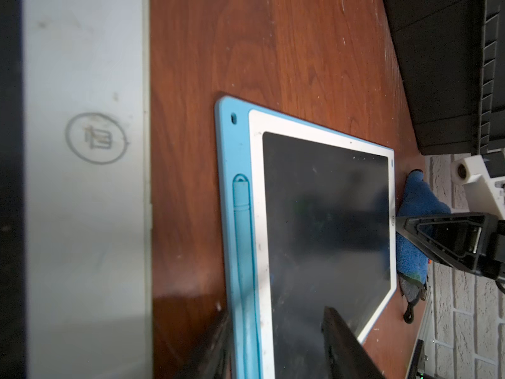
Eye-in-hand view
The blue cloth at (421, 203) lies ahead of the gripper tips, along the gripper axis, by 22 centimetres.
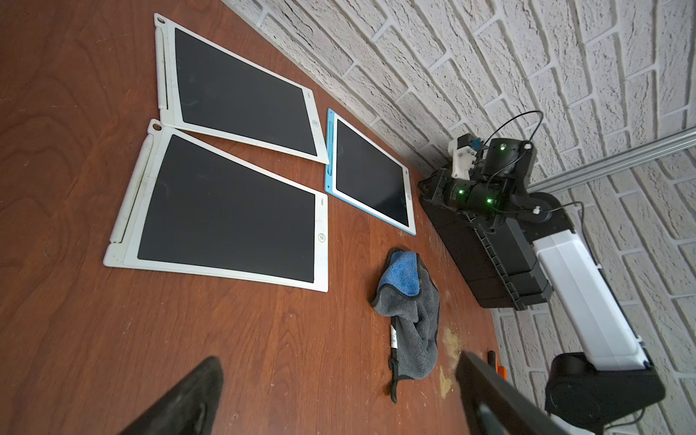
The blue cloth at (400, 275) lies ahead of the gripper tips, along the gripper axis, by 30 centimetres.
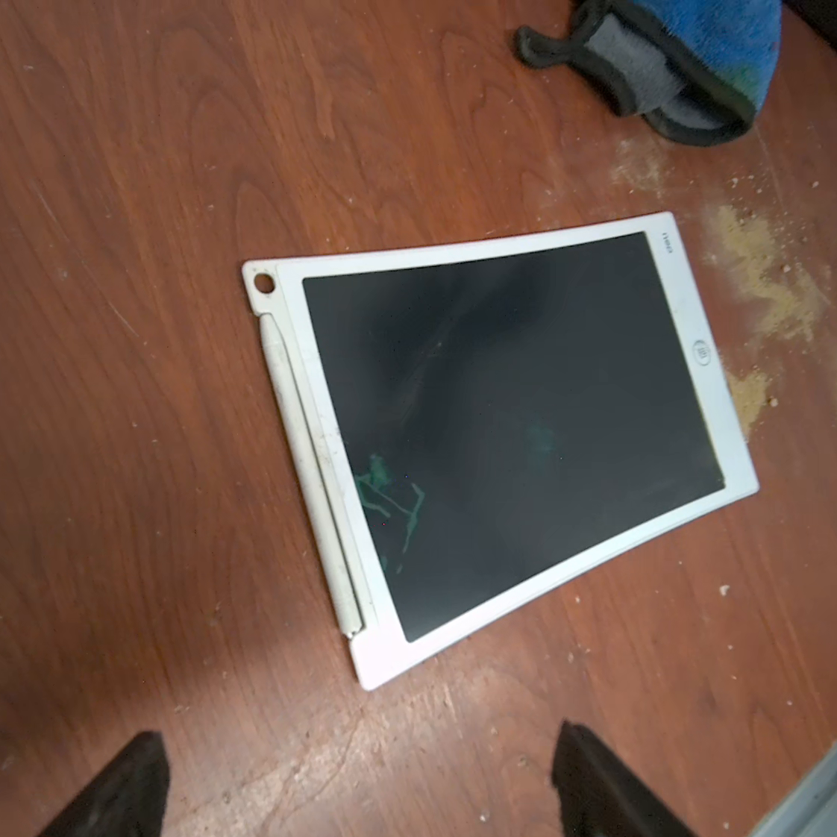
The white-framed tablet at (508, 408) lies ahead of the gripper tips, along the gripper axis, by 15 centimetres.
